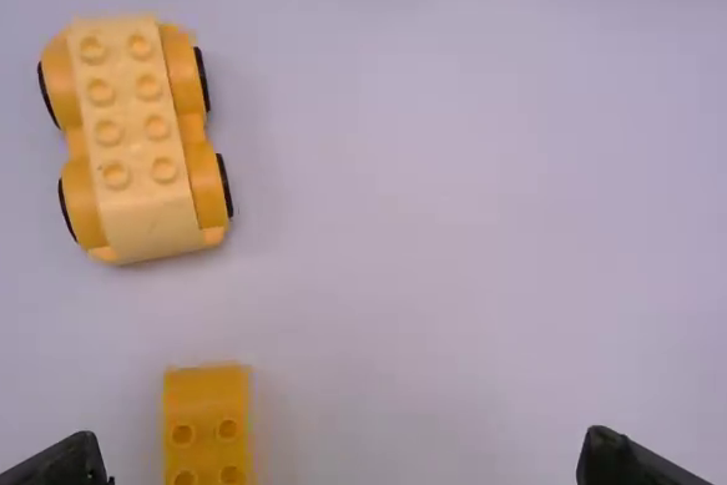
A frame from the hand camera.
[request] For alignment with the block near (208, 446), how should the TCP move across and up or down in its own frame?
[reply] 4.8 cm left, 5.7 cm down
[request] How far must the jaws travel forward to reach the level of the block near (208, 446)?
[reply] 6.0 cm
